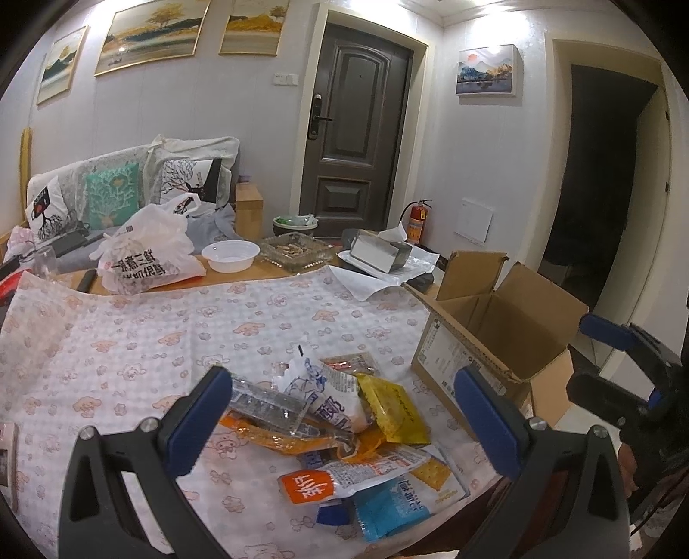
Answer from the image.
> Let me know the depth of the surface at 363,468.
Somewhere near 18.5 centimeters.
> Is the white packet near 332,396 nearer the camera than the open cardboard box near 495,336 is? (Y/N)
Y
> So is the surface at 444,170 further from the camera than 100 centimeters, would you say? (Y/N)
Y
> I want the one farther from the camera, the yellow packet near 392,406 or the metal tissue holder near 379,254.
The more distant is the metal tissue holder.
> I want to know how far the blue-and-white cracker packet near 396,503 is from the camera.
Somewhere near 16.0 centimeters.
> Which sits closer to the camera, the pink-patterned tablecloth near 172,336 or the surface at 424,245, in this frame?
It's the pink-patterned tablecloth near 172,336.
